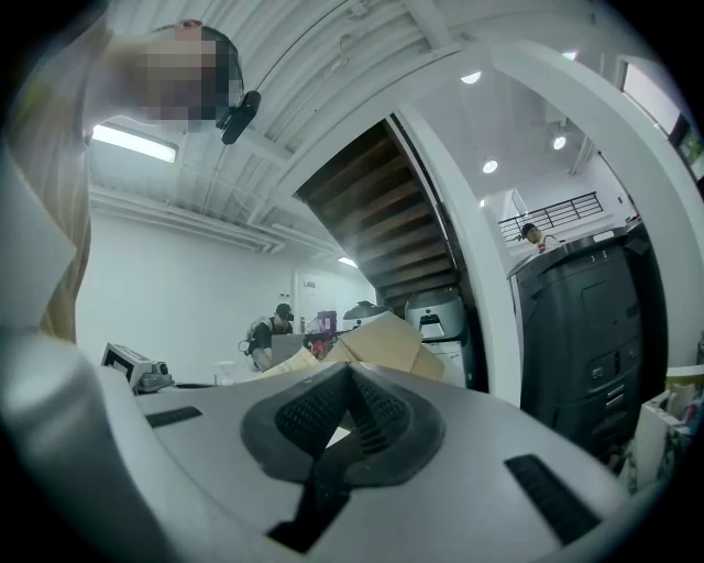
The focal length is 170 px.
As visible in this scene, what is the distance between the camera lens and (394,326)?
2.841 feet

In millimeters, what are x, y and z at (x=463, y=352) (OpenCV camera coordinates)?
(760, 495, 955)

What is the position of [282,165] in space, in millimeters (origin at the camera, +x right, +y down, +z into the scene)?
(-708, -1162, 1419)

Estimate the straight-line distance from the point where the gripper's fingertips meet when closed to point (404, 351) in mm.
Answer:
664

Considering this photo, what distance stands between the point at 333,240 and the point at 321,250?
304 millimetres

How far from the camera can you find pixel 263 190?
1.889 meters

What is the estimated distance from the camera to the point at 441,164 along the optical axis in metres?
0.687

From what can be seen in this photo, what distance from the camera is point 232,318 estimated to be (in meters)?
2.241

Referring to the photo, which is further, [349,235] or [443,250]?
[349,235]

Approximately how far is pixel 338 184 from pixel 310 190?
364 millimetres

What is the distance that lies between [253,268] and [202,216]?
118.9 centimetres

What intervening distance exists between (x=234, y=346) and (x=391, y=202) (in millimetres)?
2939

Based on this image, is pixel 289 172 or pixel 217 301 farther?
pixel 217 301

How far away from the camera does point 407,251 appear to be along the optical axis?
7.245 feet

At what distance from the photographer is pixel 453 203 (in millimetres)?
640

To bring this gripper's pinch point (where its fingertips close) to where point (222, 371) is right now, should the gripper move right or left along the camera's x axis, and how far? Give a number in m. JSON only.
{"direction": "left", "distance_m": 0.263}

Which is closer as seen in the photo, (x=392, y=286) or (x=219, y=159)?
(x=219, y=159)

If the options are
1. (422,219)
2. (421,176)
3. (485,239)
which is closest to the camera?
(485,239)

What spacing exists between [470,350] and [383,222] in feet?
5.469

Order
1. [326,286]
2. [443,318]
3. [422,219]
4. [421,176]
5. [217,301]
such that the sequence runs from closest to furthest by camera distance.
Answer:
1. [443,318]
2. [421,176]
3. [422,219]
4. [217,301]
5. [326,286]

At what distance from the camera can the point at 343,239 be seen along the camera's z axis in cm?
233.0

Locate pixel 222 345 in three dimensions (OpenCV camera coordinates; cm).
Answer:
(-192.9, 98.7, 201.9)

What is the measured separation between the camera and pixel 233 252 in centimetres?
248.9

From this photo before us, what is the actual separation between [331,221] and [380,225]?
2.154ft

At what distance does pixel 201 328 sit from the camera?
1.880 meters

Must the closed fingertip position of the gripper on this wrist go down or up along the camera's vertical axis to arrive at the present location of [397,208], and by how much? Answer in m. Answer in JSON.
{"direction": "up", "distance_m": 0.879}

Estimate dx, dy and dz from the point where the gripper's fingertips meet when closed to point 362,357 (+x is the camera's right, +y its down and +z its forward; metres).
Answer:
(0.041, 0.203, 0.408)
